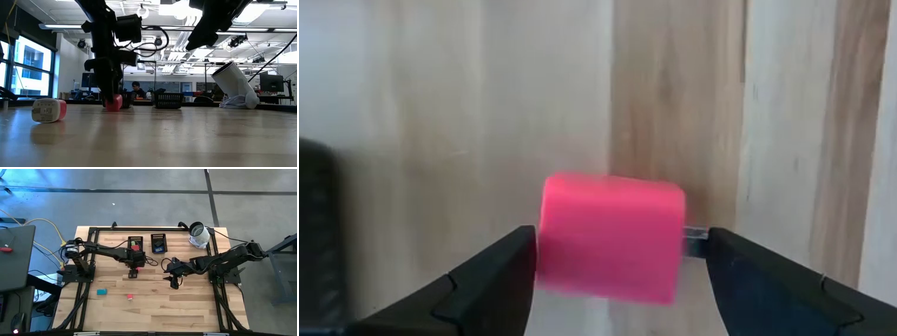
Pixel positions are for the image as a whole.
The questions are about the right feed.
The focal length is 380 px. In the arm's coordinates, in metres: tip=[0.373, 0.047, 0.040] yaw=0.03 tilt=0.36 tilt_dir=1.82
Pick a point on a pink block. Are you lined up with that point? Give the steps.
Pink block: pixel (612, 237)
Spot straight below the gripper: (620, 251)
Gap right in the picture ~ -0.002 m
Gap up in the picture ~ 0.005 m
Picture right, in the arm's axes = (cos(yaw), sin(yaw)) = (cos(0.03), sin(0.03)) = (1.000, 0.030)
Picture up, in the arm's axes = (-sin(yaw), cos(yaw)) = (-0.030, 1.000)
Move = gap right * picture right + gap up * picture up = -0.002 * (1.000, 0.030) + 0.005 * (-0.030, 1.000) = (-0.002, 0.005) m
New position = tip + move = (0.373, 0.047) + (-0.002, 0.005) = (0.371, 0.052) m
Distance to move = sqrt((-0.002)**2 + 0.005**2) = 0.005 m
Lined up (within 0.02 m)? 0.005 < 0.02, so yes
